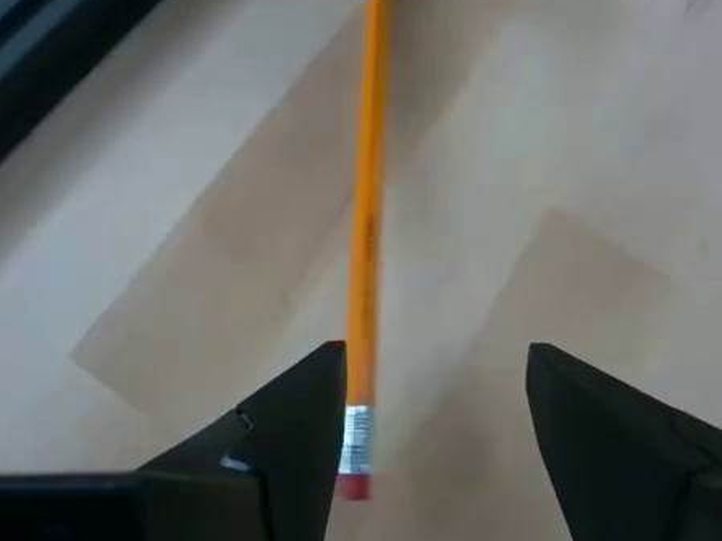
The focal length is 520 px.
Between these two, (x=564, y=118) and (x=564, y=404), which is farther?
(x=564, y=118)

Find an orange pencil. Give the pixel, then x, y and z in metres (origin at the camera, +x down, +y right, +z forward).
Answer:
(367, 220), at (-0.014, 0.002, 0.148)

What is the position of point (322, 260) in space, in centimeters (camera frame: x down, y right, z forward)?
(-0.3, -1.1, 14.7)

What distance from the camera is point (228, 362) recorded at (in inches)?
5.47

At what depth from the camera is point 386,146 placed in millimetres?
157

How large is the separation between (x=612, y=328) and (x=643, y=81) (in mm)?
83

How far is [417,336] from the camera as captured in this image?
14.1cm

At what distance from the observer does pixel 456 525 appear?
128 mm

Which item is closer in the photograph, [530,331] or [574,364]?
[574,364]

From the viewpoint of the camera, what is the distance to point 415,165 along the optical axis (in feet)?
0.51

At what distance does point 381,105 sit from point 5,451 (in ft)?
0.45

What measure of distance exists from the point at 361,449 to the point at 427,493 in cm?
2.0

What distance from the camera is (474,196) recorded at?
15.3 centimetres

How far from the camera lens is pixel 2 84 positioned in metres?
0.15

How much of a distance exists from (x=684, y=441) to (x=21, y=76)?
0.18m

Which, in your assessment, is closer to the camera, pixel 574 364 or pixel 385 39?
pixel 574 364

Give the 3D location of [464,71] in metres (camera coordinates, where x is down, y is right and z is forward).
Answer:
(-0.063, 0.033, 0.164)

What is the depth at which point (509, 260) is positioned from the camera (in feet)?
0.48
